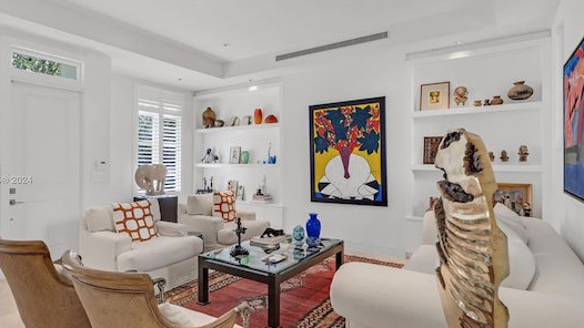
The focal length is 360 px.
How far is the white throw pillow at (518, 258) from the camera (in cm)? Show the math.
Opposite edges: (505, 225), (506, 287)
Real span ~ 28.6 cm
Apparent span = sqrt((506 - 505)**2 + (287 - 225)**2) = 62 px
Depth = focal length * real span / apparent span = 360 * 28.6 / 62 = 166.1 cm
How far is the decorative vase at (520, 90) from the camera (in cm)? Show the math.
Opposite edges: (507, 91), (534, 91)
Real span ~ 29.5 cm
Apparent span = 534 - 507 = 27 px
Depth = focal length * real span / apparent span = 360 * 29.5 / 27 = 393.3 cm
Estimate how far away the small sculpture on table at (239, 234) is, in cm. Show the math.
Opposite edges: (237, 217), (240, 256)
Real span ~ 37.1 cm
Apparent span = sqrt((240 - 237)**2 + (256 - 217)**2) = 39 px
Depth = focal length * real span / apparent span = 360 * 37.1 / 39 = 342.5 cm
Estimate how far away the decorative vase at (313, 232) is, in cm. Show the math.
Opposite edges: (313, 212), (313, 246)
Real span ~ 36.7 cm
Apparent span = 246 - 212 = 34 px
Depth = focal length * real span / apparent span = 360 * 36.7 / 34 = 388.6 cm
